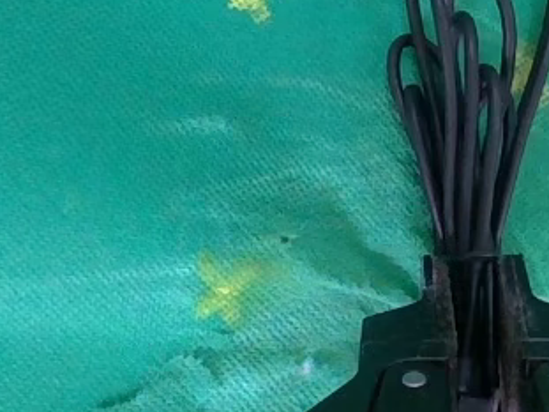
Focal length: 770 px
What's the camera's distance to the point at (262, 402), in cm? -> 18.2
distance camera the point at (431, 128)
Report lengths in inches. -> 6.9
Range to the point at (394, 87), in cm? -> 18.3
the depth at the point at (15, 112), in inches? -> 7.5
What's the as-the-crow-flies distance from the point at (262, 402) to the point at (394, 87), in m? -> 0.081
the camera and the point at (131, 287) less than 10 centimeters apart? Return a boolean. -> false
